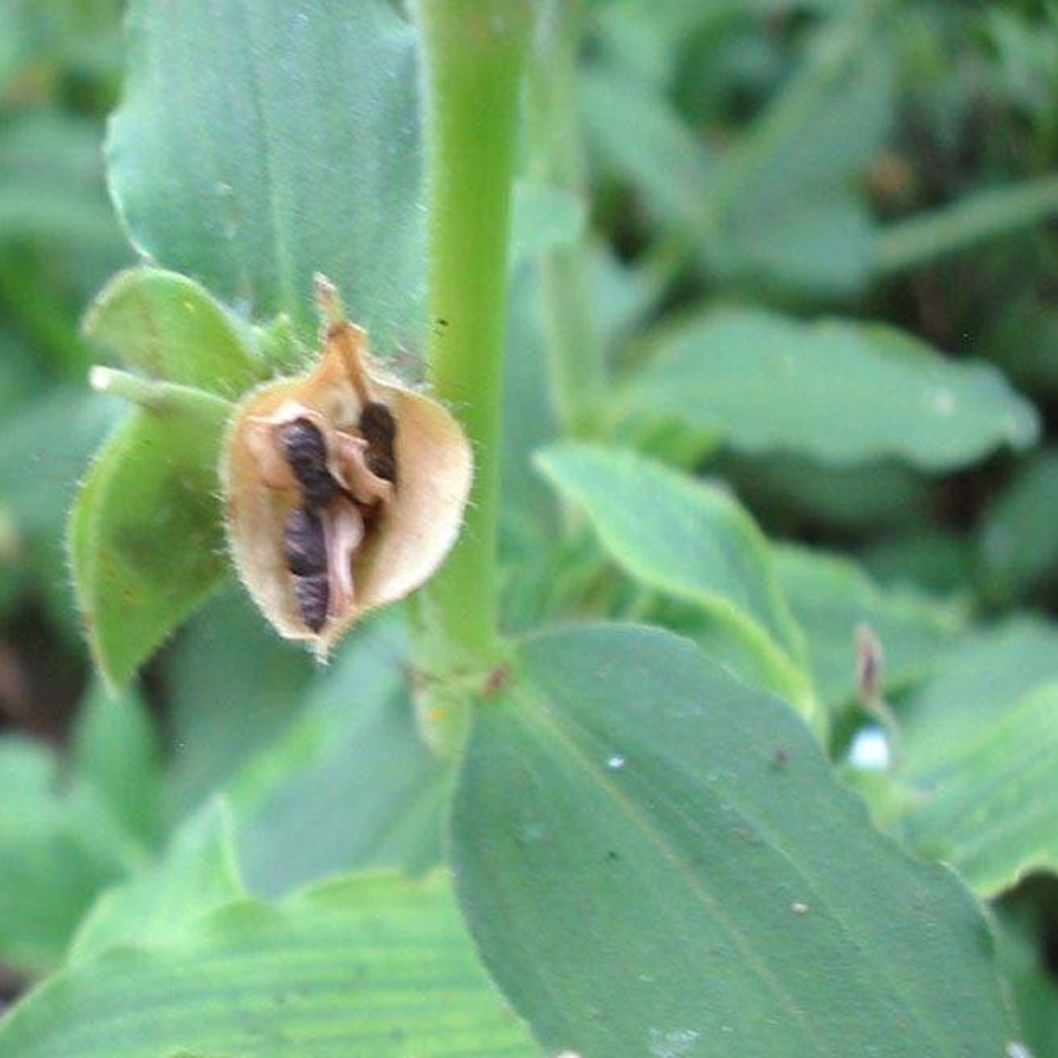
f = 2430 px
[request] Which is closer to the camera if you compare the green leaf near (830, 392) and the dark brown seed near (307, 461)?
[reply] The dark brown seed
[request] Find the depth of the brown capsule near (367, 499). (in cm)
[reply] About 7.2 cm
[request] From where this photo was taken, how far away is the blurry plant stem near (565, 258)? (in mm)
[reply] About 118 mm
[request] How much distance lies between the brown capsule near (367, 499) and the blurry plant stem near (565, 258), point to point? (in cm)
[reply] About 4.9 cm
